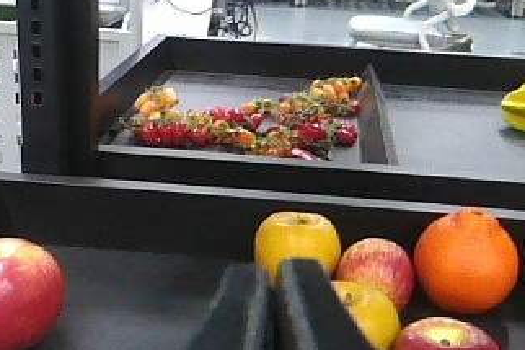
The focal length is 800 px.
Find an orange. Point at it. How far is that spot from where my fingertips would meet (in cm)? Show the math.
Where the fingertips would meet: at (272, 316), depth ≈ 12.0 cm
Orange: at (467, 261), depth ≈ 71.7 cm
Forward = object depth − fingertip depth = 71.7 − 12.0 = 59.7 cm
Right of the fingertips ≈ 17.4 cm
Down from the fingertips ≈ 10.0 cm
Straight-line distance = √(forward² + right² + down²) = √(59.7² + 17.4² + 10.0²) = 63.0 cm
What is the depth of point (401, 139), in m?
1.259
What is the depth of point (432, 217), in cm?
79.8
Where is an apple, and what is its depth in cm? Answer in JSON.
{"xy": [0, 285], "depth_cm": 59.5}
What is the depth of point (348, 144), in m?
1.222
